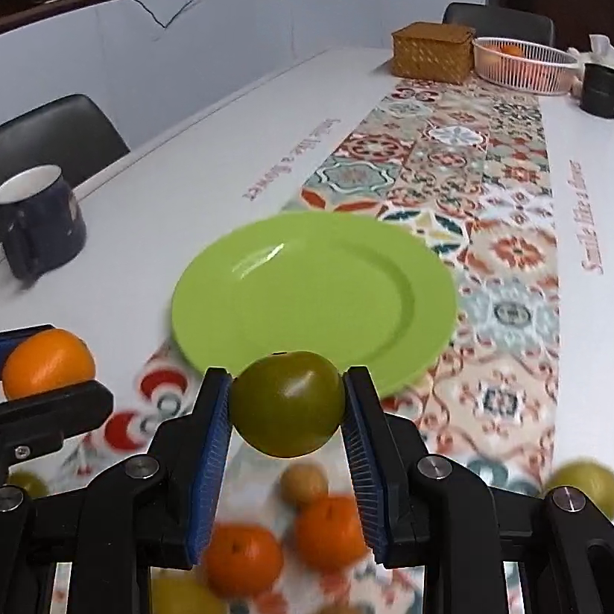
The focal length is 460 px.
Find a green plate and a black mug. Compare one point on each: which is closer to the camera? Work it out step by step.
Green plate: pixel (355, 290), depth ≈ 36.8 cm
Black mug: pixel (604, 86), depth ≈ 68.7 cm
Comparison: 36.8 < 68.7
Answer: green plate
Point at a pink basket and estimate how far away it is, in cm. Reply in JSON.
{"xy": [521, 65], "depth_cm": 78.8}
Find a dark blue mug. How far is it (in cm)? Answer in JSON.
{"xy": [37, 206], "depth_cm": 39.0}
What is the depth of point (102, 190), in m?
0.57
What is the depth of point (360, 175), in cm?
54.1
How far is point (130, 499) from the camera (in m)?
0.07
